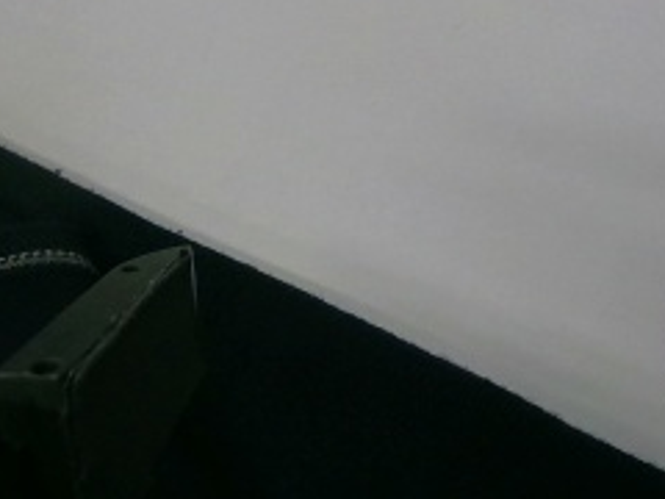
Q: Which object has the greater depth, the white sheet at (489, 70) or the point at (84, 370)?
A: The white sheet at (489, 70)
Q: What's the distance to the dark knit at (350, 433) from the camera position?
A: 5.1 inches
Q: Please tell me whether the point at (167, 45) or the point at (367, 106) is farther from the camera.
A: The point at (167, 45)
